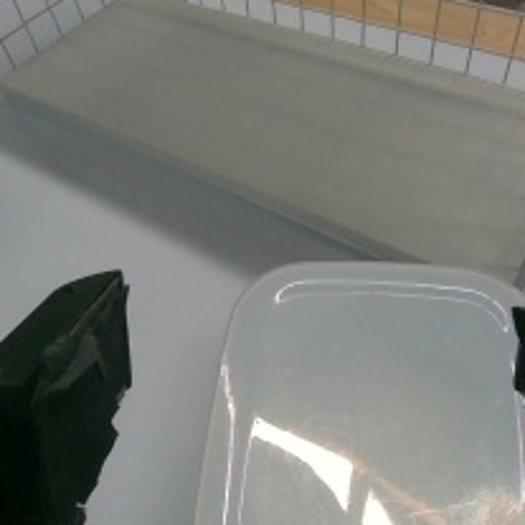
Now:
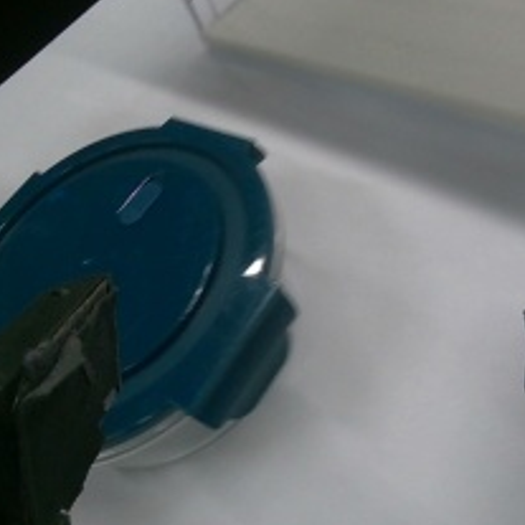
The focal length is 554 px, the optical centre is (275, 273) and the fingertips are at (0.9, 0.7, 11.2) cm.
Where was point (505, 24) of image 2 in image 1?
[246, 110]
